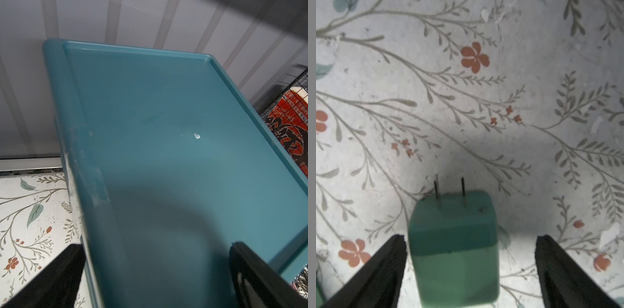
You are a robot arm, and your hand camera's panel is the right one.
Query: For the mint green plug near x=454, y=246, what's the left/right correction for the gripper? Measure in m.
Result: left by 0.010 m
